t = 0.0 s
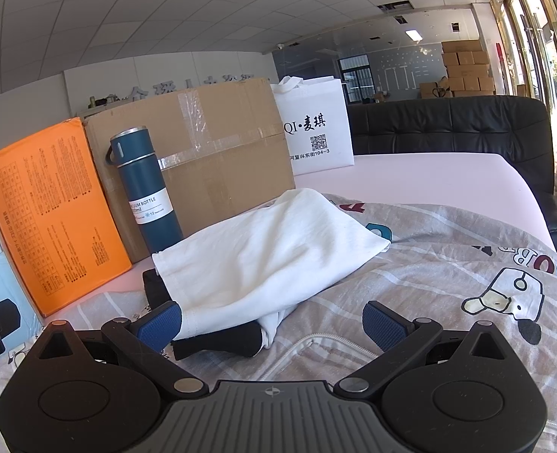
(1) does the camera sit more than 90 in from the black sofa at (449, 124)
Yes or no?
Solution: No
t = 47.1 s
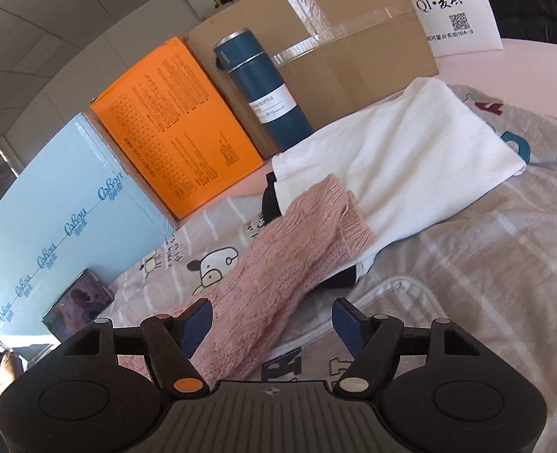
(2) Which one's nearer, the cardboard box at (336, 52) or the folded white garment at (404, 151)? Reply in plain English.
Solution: Comparing the cardboard box at (336, 52) with the folded white garment at (404, 151), the nearer to the camera is the folded white garment.
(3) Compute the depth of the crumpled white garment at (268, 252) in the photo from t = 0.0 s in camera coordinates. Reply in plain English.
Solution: The scene depth at the crumpled white garment at (268, 252) in the photo from t = 0.0 s is 10.8 in.
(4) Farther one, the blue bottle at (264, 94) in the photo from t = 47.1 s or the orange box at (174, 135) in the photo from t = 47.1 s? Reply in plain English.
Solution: Of the pair the blue bottle at (264, 94) in the photo from t = 47.1 s and the orange box at (174, 135) in the photo from t = 47.1 s, the one farther out is the orange box.
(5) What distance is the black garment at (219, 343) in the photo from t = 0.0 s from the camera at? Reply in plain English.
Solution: The picture puts the black garment at (219, 343) in the photo from t = 0.0 s at a depth of 7.4 in.
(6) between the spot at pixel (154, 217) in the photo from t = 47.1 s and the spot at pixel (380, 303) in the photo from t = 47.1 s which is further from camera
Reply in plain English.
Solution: Given the spot at pixel (154, 217) in the photo from t = 47.1 s and the spot at pixel (380, 303) in the photo from t = 47.1 s, the farther one from the lens is the spot at pixel (154, 217) in the photo from t = 47.1 s.
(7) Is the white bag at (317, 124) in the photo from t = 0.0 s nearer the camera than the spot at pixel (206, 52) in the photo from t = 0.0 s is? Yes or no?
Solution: Yes
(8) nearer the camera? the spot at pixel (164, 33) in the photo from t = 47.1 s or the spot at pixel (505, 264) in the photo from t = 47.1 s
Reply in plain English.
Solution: In the depth comparison of the spot at pixel (164, 33) in the photo from t = 47.1 s and the spot at pixel (505, 264) in the photo from t = 47.1 s, the closer one is the spot at pixel (505, 264) in the photo from t = 47.1 s.
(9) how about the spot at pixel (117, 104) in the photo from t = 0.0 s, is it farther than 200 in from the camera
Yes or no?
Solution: No
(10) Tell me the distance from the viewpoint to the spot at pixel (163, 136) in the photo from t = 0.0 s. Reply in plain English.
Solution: From the lens, the spot at pixel (163, 136) in the photo from t = 0.0 s is about 17.9 in away.
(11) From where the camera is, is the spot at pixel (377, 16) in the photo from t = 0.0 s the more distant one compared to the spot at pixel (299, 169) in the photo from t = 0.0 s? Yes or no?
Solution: Yes
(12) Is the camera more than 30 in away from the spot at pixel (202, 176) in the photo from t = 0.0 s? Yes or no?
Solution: No
